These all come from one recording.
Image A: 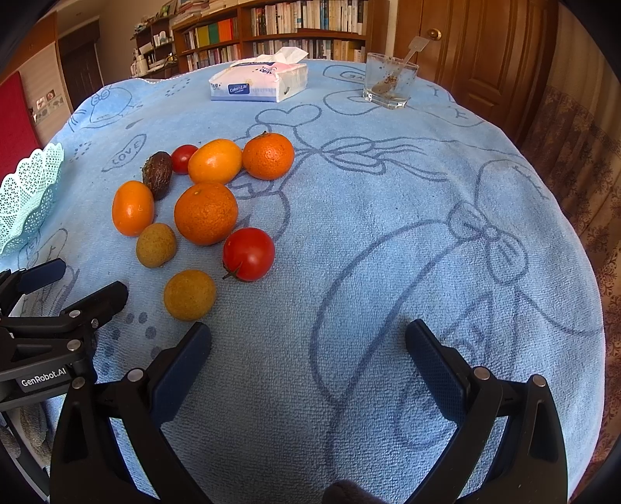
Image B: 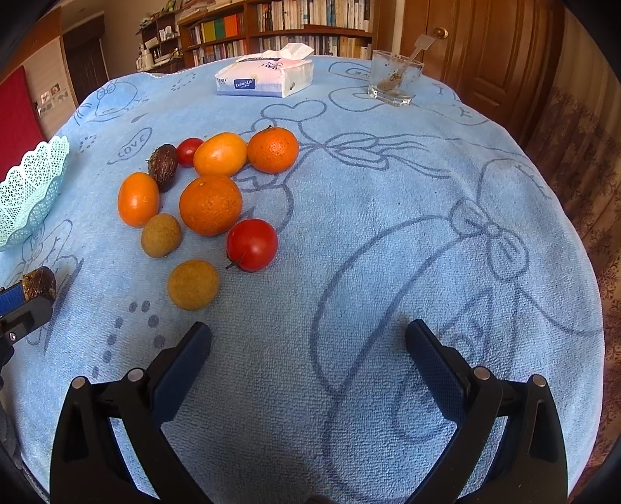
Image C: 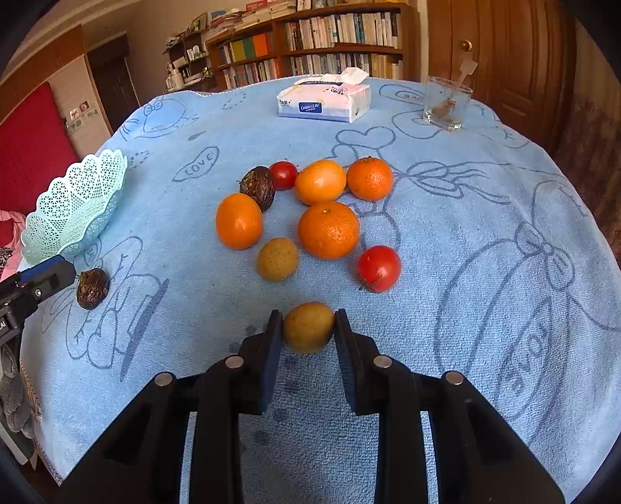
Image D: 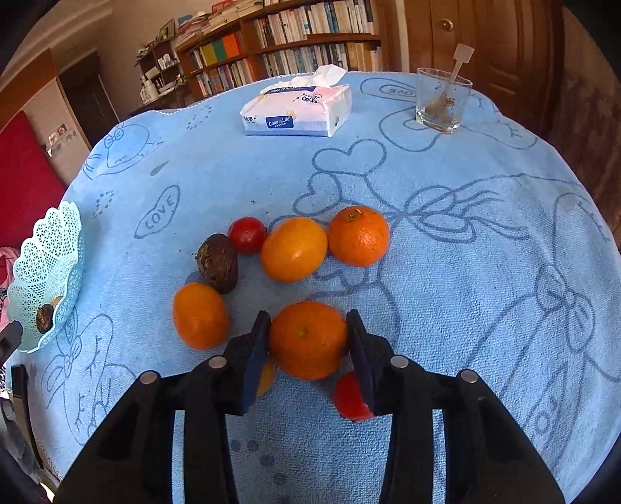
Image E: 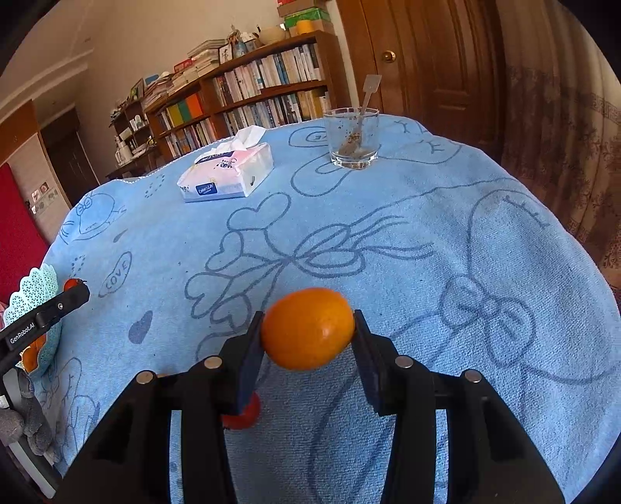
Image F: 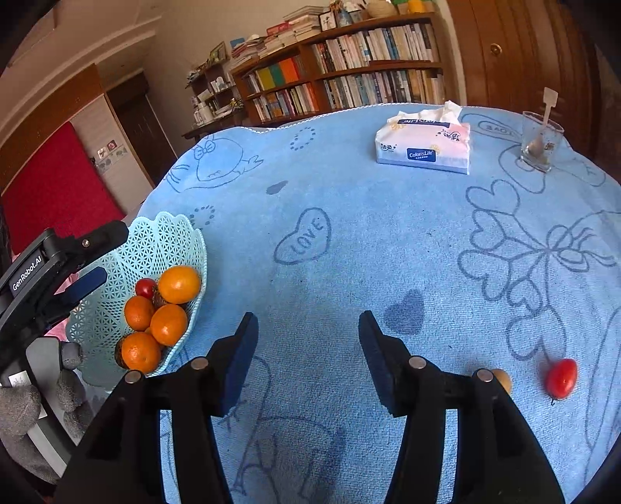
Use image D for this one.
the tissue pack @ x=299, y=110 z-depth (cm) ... 23.3
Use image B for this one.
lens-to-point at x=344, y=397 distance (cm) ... 9.0
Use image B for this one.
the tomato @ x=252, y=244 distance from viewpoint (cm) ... 11.5
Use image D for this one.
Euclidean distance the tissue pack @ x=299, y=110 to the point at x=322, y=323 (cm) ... 23.4
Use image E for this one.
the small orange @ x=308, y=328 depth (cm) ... 9.2
